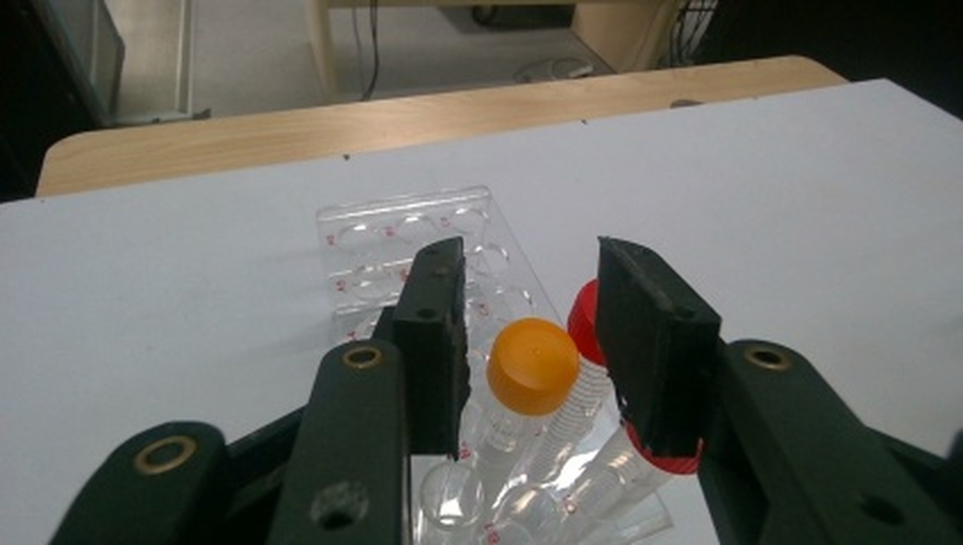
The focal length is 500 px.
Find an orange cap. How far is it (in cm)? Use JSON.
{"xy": [532, 362], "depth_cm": 11.3}
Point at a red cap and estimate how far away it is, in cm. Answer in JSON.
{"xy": [587, 300], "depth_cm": 10.5}
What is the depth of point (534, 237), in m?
0.317
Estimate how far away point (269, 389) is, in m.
0.230
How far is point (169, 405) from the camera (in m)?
0.219
